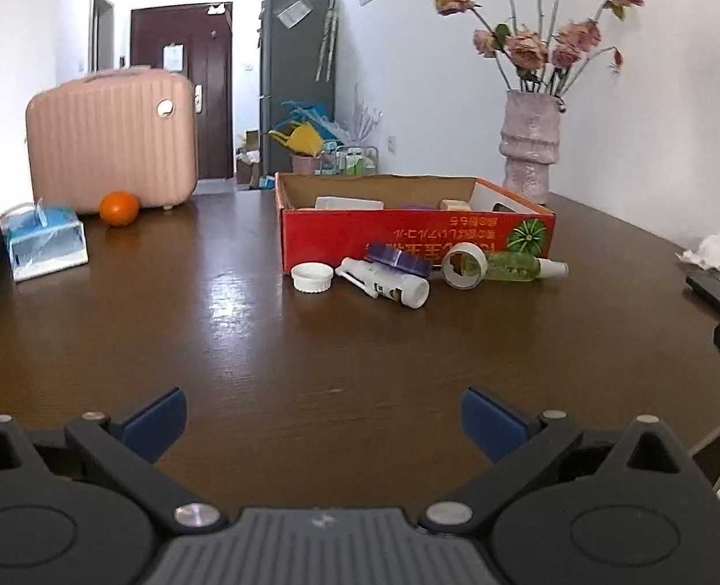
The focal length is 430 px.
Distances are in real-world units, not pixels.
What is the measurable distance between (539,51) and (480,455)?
0.68 metres

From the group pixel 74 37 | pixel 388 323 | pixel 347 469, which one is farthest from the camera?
pixel 74 37

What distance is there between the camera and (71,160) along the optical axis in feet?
1.88

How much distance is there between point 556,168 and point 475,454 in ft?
3.37

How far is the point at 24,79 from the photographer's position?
1.91 meters

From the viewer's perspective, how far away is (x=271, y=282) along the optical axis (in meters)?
0.44

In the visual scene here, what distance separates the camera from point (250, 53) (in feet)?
13.72

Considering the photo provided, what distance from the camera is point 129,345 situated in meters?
0.31

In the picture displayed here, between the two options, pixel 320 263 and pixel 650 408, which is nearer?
pixel 650 408

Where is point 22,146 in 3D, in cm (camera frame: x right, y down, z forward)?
(-221.4, -97.1, 209.0)

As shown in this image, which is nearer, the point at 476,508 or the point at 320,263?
the point at 476,508

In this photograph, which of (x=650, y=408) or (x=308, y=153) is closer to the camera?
(x=650, y=408)

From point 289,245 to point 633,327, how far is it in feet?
1.21

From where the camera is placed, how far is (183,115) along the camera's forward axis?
620 mm

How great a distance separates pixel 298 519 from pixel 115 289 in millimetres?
417

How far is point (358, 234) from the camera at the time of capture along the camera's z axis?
44.2 centimetres

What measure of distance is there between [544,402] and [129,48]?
17.067 ft

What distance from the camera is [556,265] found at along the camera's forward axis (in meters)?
0.46

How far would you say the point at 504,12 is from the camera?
112.6 centimetres

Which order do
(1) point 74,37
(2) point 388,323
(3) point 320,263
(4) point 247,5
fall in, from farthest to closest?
(4) point 247,5
(1) point 74,37
(3) point 320,263
(2) point 388,323

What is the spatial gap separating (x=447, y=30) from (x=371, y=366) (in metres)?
1.65

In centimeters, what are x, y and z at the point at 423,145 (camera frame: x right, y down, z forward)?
(29.1, -65.2, 184.3)

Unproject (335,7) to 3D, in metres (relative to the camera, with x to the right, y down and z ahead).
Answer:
(-0.144, -2.169, 2.778)
